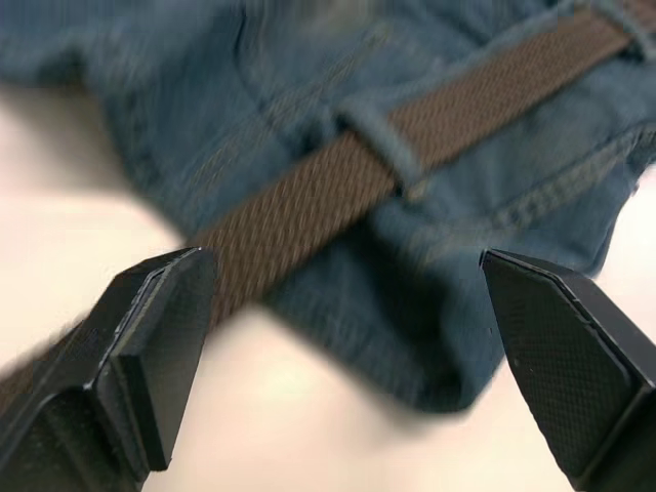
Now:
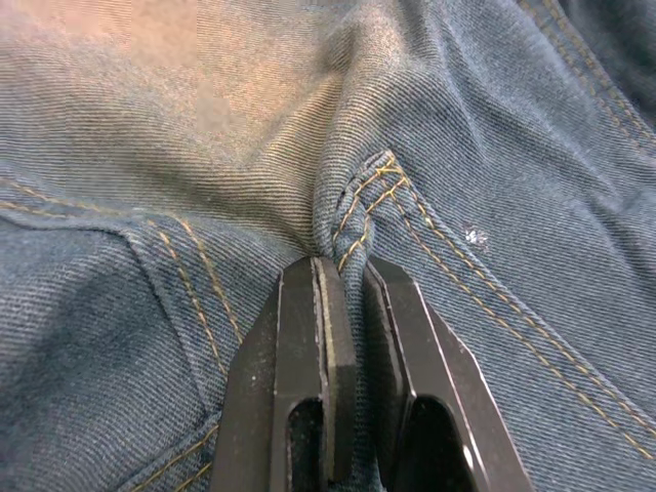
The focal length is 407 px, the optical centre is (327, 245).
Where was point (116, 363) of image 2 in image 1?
out of view
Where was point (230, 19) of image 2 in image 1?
out of view
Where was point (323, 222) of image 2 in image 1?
out of view
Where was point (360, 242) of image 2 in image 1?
out of view
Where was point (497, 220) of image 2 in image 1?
out of view
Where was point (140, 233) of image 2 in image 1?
out of view
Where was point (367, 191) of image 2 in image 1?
out of view
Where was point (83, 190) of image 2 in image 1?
out of view
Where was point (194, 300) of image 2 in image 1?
out of view
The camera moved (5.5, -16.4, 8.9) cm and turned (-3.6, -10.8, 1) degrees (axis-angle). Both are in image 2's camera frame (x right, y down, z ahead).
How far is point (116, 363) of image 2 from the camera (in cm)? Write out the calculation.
In image 1: out of view, so can't triangulate
Depth by eye ≈ 8.0 cm
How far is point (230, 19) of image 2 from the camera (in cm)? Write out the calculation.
In image 1: out of view, so can't triangulate
Depth by eye ≈ 13.2 cm
